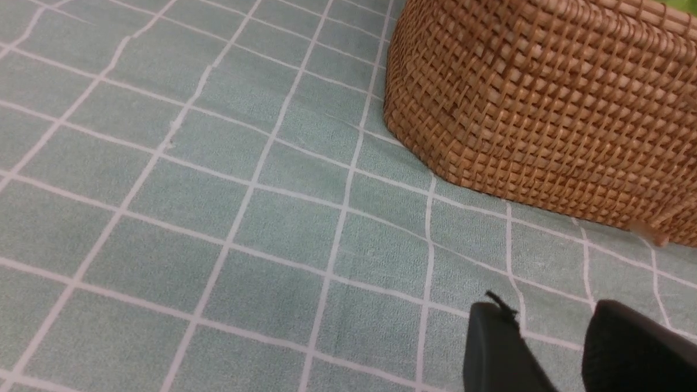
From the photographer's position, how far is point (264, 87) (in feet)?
1.04

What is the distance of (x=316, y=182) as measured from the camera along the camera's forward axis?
0.902ft

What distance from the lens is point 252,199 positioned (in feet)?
0.83

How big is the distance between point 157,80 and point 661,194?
295 millimetres

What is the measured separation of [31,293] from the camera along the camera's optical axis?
18.9 cm

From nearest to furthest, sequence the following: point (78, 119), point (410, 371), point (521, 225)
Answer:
point (410, 371)
point (78, 119)
point (521, 225)

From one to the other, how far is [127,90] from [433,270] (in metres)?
0.18

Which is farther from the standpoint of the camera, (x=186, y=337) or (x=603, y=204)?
(x=603, y=204)

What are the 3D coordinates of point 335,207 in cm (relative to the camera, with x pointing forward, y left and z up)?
(26.7, 0.7, -0.6)

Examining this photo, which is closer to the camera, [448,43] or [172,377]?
[172,377]

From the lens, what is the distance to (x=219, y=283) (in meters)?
0.22

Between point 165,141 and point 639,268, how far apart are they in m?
0.28

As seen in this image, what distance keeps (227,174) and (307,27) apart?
0.17m

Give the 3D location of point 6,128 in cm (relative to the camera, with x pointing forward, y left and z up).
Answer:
(23.6, 15.3, 3.0)

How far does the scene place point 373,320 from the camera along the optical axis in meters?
0.23

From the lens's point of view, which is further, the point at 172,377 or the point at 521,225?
the point at 521,225

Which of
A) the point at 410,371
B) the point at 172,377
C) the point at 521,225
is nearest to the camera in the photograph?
the point at 172,377

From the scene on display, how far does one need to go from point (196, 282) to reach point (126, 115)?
104 mm

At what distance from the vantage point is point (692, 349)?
9.3cm

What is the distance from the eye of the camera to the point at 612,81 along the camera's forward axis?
0.26 metres

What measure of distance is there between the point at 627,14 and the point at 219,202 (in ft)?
0.67

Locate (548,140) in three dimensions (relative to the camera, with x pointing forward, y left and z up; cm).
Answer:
(28.2, -10.6, 2.9)

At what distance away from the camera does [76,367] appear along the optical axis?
17.7cm
